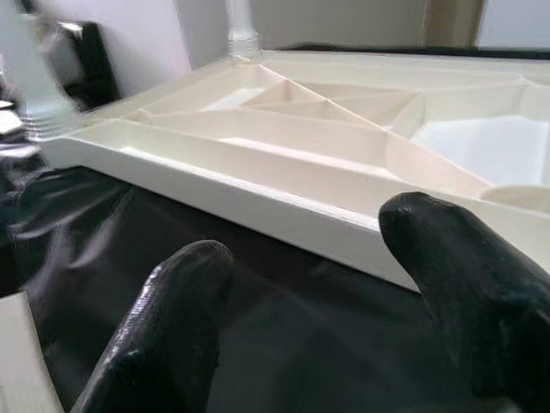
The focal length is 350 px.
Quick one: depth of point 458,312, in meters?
About 0.066 meters.
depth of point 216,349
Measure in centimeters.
Somewhere near 8.1 centimeters.
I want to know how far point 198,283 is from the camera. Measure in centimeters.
It's 7.8 centimeters away.
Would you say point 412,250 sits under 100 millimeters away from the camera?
yep
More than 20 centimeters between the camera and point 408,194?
nope
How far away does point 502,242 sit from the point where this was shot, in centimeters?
Roughly 6.8 centimeters from the viewpoint.
